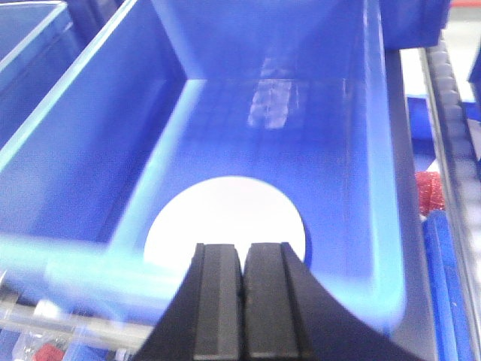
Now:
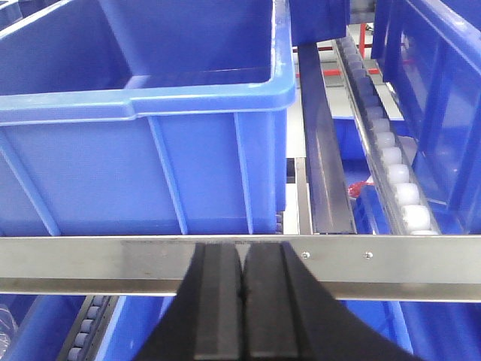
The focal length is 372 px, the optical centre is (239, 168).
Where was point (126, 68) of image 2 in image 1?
[181, 72]
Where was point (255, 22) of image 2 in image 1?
[331, 34]
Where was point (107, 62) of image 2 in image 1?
[162, 71]
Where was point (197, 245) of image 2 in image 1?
on the gripper
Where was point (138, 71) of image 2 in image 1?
[194, 75]
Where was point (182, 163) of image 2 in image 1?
hidden
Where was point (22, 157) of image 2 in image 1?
hidden
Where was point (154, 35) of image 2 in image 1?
[213, 41]
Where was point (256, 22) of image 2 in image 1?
[333, 34]
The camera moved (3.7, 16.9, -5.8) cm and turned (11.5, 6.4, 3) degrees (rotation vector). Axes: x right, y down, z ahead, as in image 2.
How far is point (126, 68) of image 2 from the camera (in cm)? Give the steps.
In image 1: (181, 72)
Lens distortion: small
With the camera's turn undone = (181, 72) rotated by (-11.5, -6.4, -3) degrees = (137, 152)
Parallax in y = 152 − 68 = 84 px
Pixels from centre = 152 − 168 = -16 px
Depth = (focal length × move down − pixels from centre × move ahead) ÷ parallax = (372 × 16.9 − (-16) × (-5.8)) ÷ 84 = (6286.8 − 92.8) ÷ 84 = 6194 ÷ 84 = 73.7 cm
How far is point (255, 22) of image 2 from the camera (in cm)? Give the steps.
In image 1: (331, 34)
Lens distortion: small
With the camera's turn undone = (331, 34) rotated by (-11.5, -6.4, -3) degrees = (280, 112)
Parallax in y = 112 − 22 = 90 px
Pixels from centre = 112 − 168 = -56 px
Depth = (focal length × move down − pixels from centre × move ahead) ÷ parallax = (372 × 16.9 − (-56) × (-5.8)) ÷ 90 = (6286.8 − 324.8) ÷ 90 = 5962 ÷ 90 = 66.2 cm
